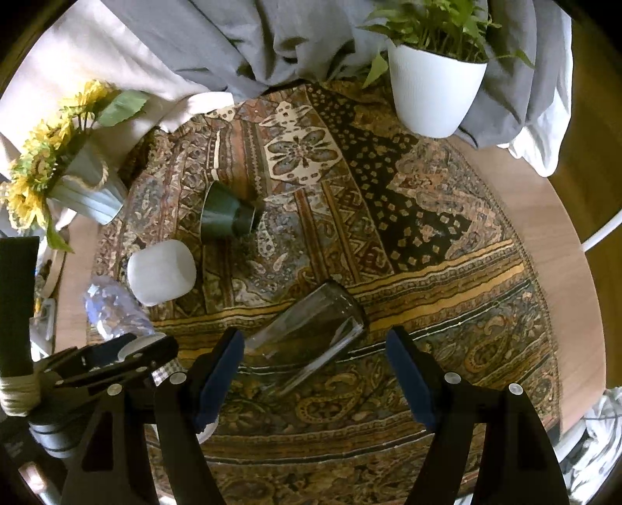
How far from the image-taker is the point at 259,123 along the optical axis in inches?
14.37

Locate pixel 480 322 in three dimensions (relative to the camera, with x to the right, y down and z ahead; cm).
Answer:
(17.1, 5.7, 19.9)

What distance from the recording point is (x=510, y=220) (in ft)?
0.763

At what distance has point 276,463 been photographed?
175mm

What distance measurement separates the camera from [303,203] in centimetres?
28.1

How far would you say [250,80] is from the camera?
313mm

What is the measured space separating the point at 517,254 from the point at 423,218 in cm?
13.5

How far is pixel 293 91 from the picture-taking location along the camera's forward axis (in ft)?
1.170

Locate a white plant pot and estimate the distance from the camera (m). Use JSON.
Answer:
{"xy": [432, 89], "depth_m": 0.212}

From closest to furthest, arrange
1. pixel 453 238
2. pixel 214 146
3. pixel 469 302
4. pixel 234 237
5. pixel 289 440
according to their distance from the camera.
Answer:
pixel 289 440, pixel 469 302, pixel 453 238, pixel 234 237, pixel 214 146

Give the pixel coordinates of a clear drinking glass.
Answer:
[311,350]

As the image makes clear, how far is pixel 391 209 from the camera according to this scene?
0.261 m

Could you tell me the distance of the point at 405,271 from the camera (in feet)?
0.761

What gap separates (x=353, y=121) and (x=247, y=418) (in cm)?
42.8

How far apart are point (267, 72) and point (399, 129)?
0.243 meters

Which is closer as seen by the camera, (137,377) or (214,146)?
(137,377)

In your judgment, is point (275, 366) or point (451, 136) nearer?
point (275, 366)

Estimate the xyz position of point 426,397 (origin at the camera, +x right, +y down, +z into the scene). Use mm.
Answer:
(37, 44, 65)

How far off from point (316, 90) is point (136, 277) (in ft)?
1.406

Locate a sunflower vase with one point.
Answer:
(78, 182)
